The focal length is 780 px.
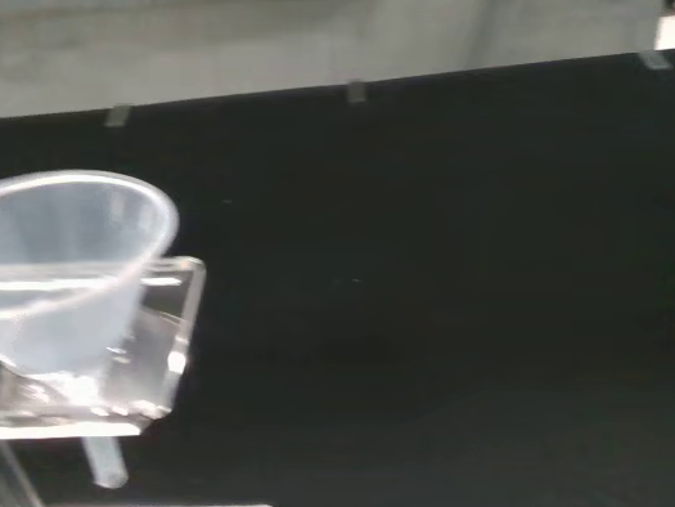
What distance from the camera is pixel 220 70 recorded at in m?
1.204

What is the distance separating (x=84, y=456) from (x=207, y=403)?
0.079m

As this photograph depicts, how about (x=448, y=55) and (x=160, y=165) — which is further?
(x=448, y=55)

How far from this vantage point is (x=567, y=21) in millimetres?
1152

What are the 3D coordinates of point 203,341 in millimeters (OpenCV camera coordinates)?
(-92, 61, 541)

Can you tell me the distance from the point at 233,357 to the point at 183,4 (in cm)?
74.8

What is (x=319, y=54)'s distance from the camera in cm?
118.2

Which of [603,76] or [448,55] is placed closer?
[603,76]

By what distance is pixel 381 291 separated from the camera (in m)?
0.562

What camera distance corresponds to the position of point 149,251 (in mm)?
245

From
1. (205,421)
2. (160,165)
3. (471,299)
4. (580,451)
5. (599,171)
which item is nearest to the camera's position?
(580,451)

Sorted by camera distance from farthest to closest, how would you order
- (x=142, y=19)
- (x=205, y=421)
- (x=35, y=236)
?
1. (x=142, y=19)
2. (x=205, y=421)
3. (x=35, y=236)

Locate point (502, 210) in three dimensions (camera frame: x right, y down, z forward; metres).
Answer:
(0.130, -0.034, 0.624)

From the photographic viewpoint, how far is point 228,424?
1.580ft

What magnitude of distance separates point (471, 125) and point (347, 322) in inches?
11.01

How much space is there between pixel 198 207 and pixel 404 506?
343mm

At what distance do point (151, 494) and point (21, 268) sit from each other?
0.219 meters

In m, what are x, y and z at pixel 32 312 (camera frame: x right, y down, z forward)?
(-0.090, 0.017, 0.232)

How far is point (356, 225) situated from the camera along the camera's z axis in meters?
0.628

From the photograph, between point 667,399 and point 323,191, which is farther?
point 323,191

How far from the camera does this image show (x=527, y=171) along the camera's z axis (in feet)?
2.172

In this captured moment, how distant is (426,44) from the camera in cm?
117.0

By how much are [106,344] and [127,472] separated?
23.3 centimetres
